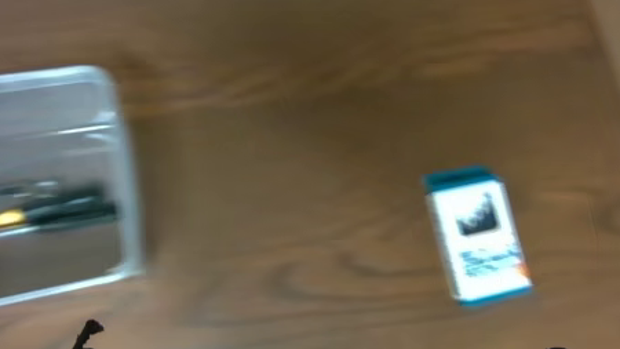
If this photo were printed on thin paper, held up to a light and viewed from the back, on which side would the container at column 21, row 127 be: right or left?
Right.
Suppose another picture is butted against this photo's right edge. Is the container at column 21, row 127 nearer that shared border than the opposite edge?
No.
